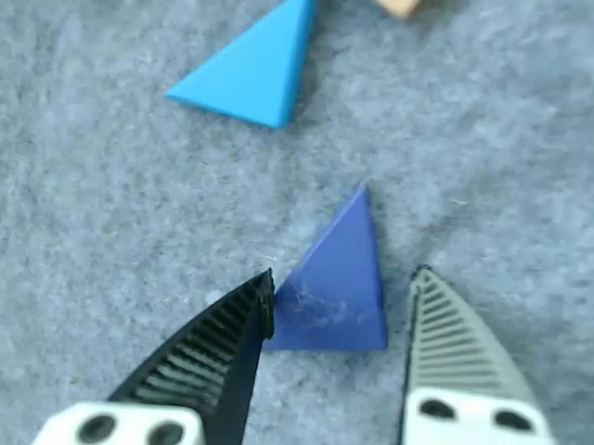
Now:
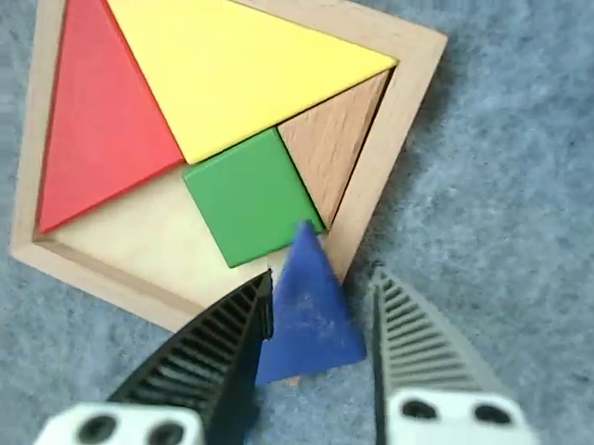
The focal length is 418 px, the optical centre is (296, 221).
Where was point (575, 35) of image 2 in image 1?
out of view
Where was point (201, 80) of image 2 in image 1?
out of view
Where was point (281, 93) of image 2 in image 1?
out of view
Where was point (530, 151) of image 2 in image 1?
out of view
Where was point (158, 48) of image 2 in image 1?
out of view
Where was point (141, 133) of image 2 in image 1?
out of view
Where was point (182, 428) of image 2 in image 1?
on the gripper
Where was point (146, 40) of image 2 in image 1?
out of view
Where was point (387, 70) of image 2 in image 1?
out of view
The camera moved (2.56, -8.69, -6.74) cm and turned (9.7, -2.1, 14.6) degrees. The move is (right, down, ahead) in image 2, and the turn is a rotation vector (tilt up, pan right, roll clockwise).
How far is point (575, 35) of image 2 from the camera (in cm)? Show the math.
Match in image 1: out of view, so can't triangulate
Depth ~ 10.7 cm
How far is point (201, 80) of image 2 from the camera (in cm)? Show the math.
Match in image 1: out of view, so can't triangulate
Depth ~ 12.5 cm
